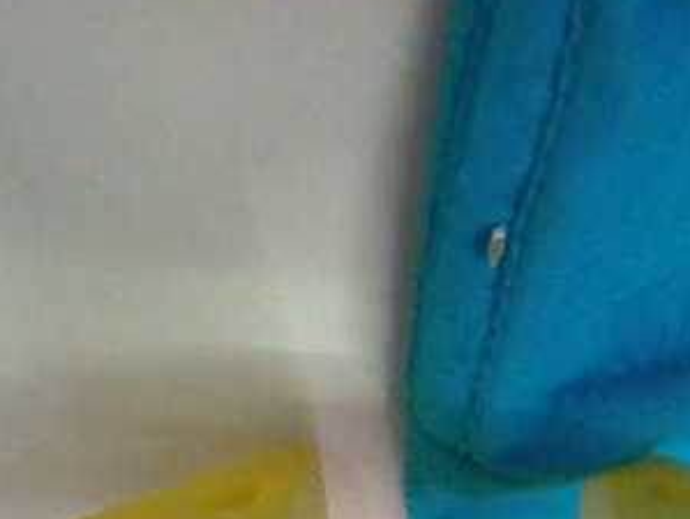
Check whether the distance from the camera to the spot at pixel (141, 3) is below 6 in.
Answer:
yes
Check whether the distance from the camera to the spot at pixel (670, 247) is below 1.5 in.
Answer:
no
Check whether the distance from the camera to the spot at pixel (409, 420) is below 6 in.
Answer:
yes
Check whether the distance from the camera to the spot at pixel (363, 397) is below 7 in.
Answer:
yes
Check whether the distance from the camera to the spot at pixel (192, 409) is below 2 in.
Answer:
no
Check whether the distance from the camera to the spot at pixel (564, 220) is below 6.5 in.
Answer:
yes
